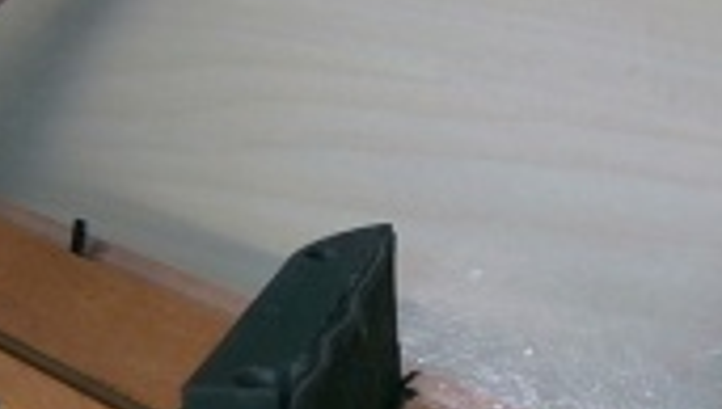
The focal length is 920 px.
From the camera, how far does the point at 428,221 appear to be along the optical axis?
201 millimetres

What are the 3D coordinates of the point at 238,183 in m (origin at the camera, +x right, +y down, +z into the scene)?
(-0.028, -0.005, 0.234)

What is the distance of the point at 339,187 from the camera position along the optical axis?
21.8cm

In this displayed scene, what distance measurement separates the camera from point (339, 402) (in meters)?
0.083

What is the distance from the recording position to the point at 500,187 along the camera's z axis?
0.196 m

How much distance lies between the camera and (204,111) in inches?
9.85

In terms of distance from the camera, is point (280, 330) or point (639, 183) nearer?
point (280, 330)

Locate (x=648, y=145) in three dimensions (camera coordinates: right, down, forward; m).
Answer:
(0.059, -0.012, 0.182)

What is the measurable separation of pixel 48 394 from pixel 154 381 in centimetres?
1.9

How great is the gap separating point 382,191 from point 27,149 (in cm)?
11.7

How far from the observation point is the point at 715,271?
164 mm

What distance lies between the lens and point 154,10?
0.279 metres

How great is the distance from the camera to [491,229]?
0.192 m

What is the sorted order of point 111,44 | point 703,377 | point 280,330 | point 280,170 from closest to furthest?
point 280,330 → point 703,377 → point 280,170 → point 111,44

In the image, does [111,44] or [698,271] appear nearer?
[698,271]

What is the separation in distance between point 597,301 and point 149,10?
0.166 m

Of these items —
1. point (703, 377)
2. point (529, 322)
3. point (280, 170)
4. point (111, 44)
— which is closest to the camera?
point (703, 377)

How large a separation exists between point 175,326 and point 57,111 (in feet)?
0.456

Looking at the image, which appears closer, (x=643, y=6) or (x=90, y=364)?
(x=90, y=364)

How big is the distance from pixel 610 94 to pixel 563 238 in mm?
34

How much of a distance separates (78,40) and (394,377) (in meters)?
0.218

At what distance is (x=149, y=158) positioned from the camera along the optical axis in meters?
0.253

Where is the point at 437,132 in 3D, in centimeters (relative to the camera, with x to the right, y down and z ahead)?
(1.8, -1.6, 21.0)
